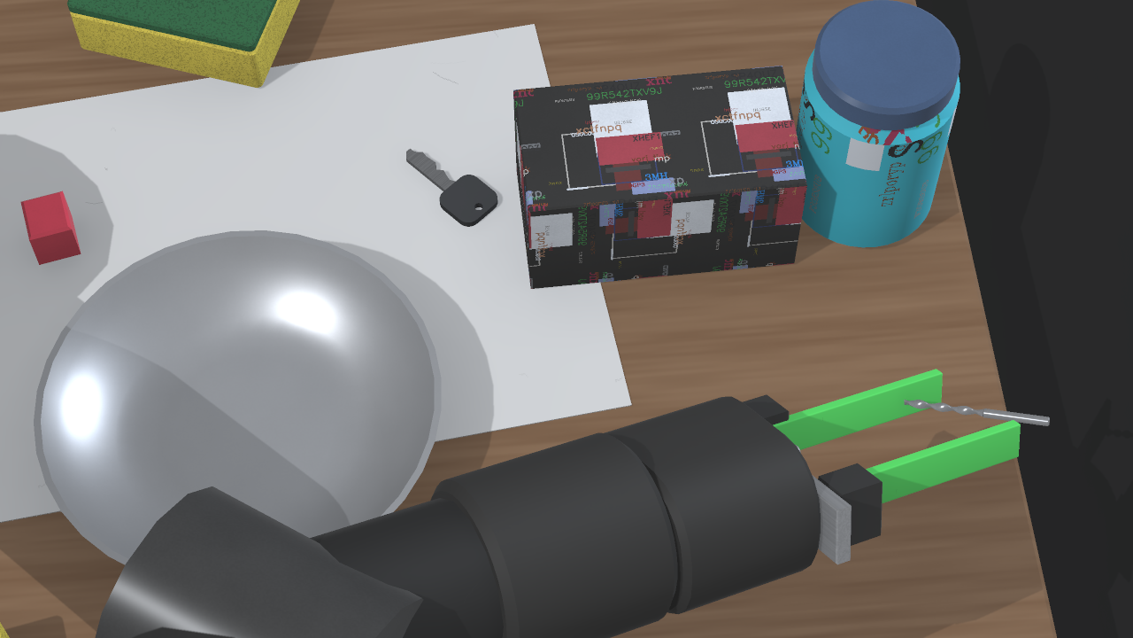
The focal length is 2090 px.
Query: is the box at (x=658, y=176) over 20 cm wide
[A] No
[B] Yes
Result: A
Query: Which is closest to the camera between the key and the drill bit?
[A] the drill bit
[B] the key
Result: A
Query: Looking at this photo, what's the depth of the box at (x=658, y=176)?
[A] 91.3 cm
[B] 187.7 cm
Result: A
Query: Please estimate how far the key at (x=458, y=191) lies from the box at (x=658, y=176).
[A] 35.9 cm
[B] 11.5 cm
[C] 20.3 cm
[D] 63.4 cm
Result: B
